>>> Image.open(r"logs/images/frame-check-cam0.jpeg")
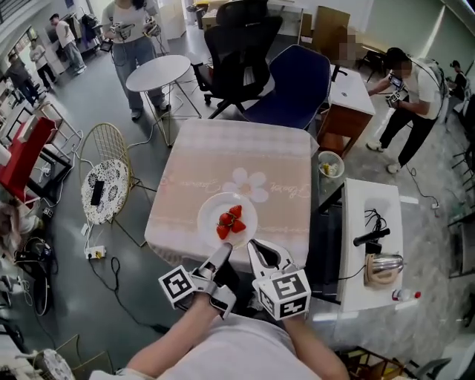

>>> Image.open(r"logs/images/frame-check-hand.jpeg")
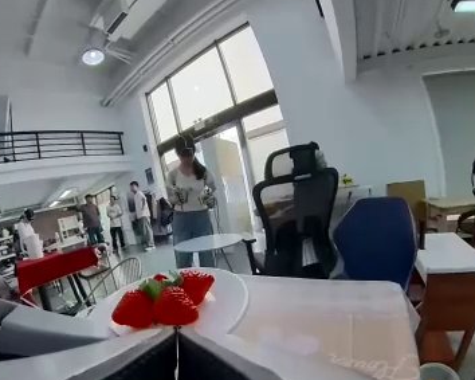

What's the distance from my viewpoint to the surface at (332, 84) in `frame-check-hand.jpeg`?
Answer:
Roughly 3.28 m from the viewpoint.
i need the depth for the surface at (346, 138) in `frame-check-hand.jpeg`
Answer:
That's 3.27 m.
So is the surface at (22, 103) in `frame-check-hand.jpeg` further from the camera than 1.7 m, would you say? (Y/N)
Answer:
Y
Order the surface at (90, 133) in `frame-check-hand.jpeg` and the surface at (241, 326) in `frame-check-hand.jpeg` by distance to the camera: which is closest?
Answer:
The surface at (241, 326) in `frame-check-hand.jpeg` is nearer the lens.
